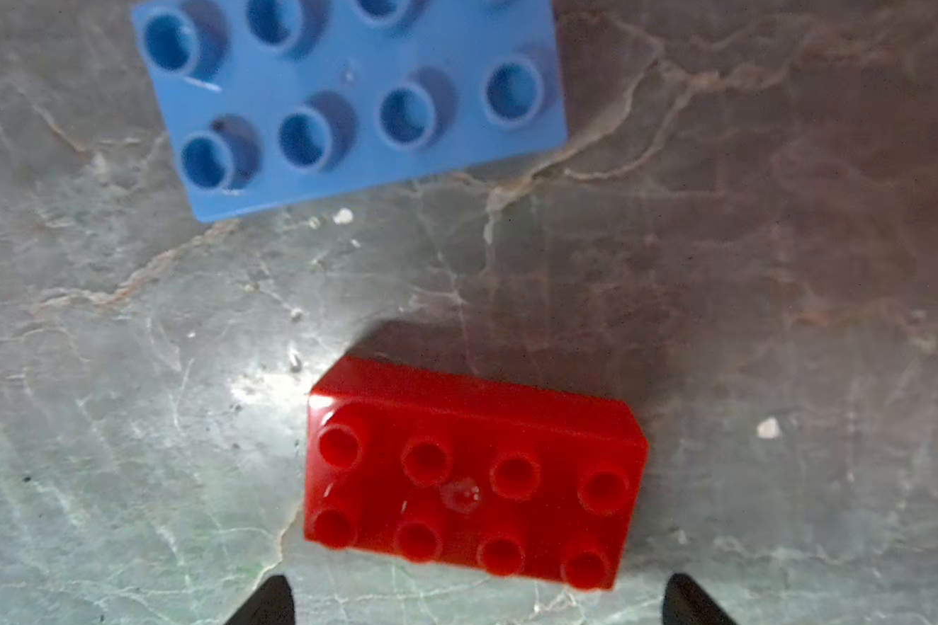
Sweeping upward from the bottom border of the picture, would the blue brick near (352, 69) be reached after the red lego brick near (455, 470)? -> Yes
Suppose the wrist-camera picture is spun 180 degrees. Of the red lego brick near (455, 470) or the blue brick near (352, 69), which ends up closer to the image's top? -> The red lego brick
